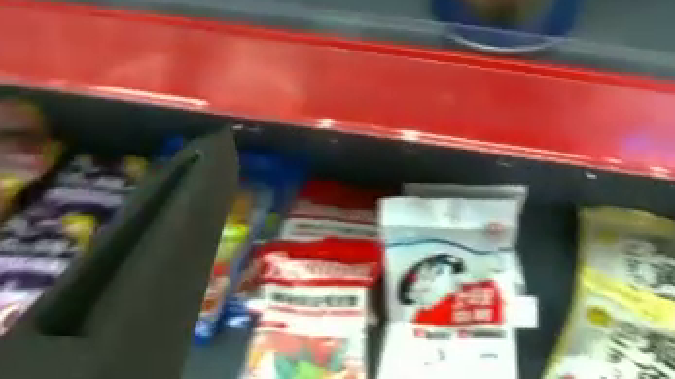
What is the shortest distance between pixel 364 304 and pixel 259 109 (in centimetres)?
36.3

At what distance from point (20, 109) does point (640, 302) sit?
0.759m

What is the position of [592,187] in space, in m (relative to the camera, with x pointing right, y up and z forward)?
(0.286, 0.001, 0.693)

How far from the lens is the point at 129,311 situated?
87mm

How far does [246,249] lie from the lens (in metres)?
0.688

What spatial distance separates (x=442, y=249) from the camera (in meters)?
0.635

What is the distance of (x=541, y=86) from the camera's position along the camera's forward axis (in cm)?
25.0

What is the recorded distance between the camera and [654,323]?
0.593m

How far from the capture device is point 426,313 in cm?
60.3

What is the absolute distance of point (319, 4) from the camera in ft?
0.942

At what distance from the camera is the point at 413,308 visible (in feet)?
1.996

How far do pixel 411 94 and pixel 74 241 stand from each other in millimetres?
560

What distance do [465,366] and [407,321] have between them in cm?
6.8

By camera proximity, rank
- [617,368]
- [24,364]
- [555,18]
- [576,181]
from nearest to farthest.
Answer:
[24,364]
[555,18]
[617,368]
[576,181]

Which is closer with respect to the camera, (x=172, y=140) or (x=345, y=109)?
(x=345, y=109)

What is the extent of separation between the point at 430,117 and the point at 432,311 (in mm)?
371

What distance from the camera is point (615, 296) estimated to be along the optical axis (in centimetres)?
61.7

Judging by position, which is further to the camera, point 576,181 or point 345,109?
point 576,181

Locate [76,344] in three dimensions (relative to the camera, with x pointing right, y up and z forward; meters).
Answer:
(-0.030, -0.018, 0.081)

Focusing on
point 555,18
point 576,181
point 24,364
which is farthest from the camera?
point 576,181

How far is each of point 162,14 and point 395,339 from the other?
396mm

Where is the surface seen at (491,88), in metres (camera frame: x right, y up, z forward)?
(0.063, 0.041, 0.256)
